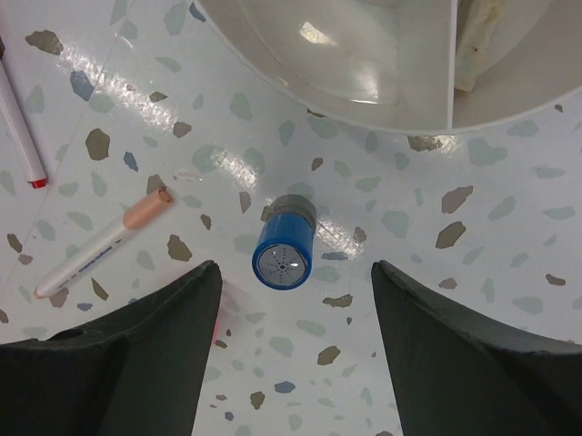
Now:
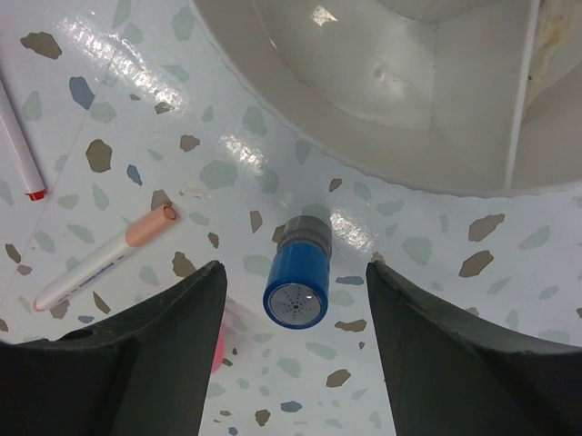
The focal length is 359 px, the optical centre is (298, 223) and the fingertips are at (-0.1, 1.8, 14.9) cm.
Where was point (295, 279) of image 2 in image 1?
[282, 240]
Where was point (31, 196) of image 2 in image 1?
[33, 184]
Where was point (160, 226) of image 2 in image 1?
[156, 208]
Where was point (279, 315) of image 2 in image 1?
[267, 276]
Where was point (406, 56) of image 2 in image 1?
[372, 39]
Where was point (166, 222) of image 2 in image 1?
[162, 204]
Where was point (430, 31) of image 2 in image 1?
[391, 16]
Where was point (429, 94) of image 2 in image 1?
[394, 71]
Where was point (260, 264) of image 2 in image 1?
[250, 243]
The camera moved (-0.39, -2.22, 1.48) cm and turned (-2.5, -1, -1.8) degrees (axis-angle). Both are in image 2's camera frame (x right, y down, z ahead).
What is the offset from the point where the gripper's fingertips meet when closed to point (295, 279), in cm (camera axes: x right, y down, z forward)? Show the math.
Match in image 1: (282, 240)
Lens distortion: small
With the camera's turn undone = (282, 240) rotated by (2.5, 1, 1.8) degrees = (288, 224)
Parallax in y = 224 - 279 = -55 px
Pixels from centre = 224 - 223 = 1 px
Depth = (focal length * move down - pixels from centre * move ahead) / parallax = (359 * (-2.22) - 1 * 1.48) / (-55) = (-796.98 - 1.48) / (-55) = -798.46 / (-55) = 14.5 cm
Right of the camera = (x - centre x) * depth / focal length = (295 - 298) * 14.5 / 359 = -0.1 cm
Down from the camera = (y - centre y) * depth / focal length = (279 - 223) * 14.5 / 359 = 2.3 cm
From the fingertips = (right, down, depth) - fingertips = (-0.1, 2.3, 14.5) - (-0.1, 1.8, 14.9) = (0.0, 0.5, -0.4) cm
Would the fingertips close on that exact spot? yes
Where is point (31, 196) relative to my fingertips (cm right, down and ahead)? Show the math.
Match in image 1: (33, 184)
Lens distortion: small
With the camera's turn undone = (33, 184) rotated by (2.5, 1, 1.8) degrees = (43, 160)
Parallax in y = 160 - 196 = -36 px
Pixels from centre = 160 - 223 = -63 px
Depth = (focal length * move down - pixels from centre * move ahead) / parallax = (359 * (-2.22) - (-63) * 1.48) / (-36) = (-796.98 - (-93.24)) / (-36) = -703.74 / (-36) = 19.5 cm
Right of the camera: about -14.7 cm
Down from the camera: about -1.5 cm
From the fingertips = (right, down, depth) - fingertips = (-14.7, -1.5, 19.5) - (-0.1, 1.8, 14.9) = (-14.6, -3.3, 4.6) cm
Would the fingertips close on that exact spot? no
